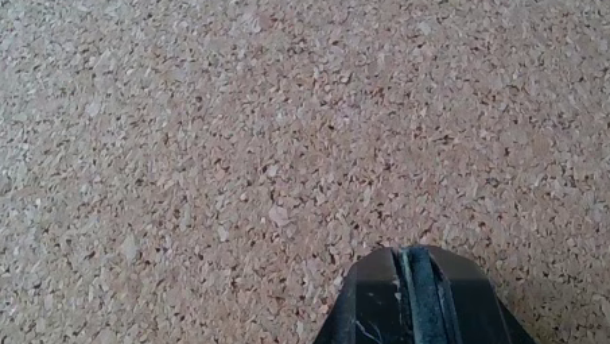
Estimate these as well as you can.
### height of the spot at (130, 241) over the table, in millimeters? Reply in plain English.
Its height is 0 mm.

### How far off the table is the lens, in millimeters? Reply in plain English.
It's 106 mm up.

